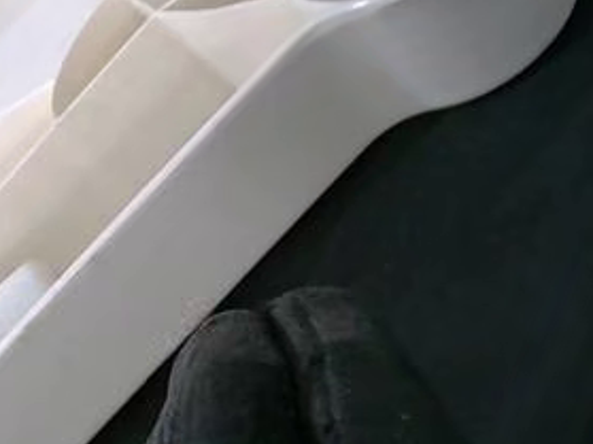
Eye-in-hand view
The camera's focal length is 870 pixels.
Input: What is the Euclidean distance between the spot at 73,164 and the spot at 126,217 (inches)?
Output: About 1.8 in.
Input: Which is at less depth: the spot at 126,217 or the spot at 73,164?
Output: The spot at 126,217.
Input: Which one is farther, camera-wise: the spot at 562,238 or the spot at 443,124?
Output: The spot at 443,124.
